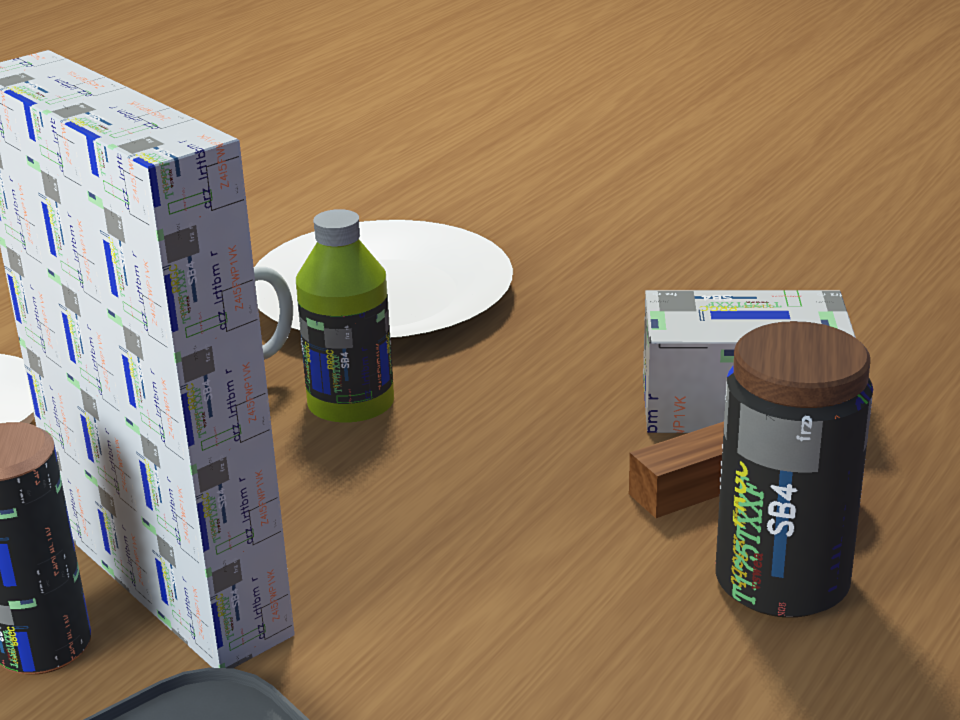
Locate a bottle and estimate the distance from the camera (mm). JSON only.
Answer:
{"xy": [344, 323], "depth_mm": 1013}

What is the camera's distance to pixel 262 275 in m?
1.056

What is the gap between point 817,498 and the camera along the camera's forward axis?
81.1 centimetres

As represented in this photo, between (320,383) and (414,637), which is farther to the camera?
(320,383)

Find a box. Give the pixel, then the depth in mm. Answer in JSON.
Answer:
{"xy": [146, 348], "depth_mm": 752}

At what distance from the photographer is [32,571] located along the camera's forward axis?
79.7 cm

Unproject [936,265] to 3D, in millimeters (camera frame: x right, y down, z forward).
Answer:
(368, -76, 1235)

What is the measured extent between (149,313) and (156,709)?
0.710ft

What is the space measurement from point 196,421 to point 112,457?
0.353ft

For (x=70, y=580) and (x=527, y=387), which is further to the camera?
(x=527, y=387)

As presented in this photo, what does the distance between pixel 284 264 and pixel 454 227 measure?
0.147 metres

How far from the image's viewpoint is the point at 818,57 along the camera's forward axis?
1.689m

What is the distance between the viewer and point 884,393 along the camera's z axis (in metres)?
1.065

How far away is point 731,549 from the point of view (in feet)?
2.794

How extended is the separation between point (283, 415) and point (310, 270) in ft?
0.368

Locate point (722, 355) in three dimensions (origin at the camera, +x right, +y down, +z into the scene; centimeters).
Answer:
(15.8, -0.3, 99.6)

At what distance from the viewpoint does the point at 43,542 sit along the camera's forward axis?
2.605 ft

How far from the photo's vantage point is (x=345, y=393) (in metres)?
1.039
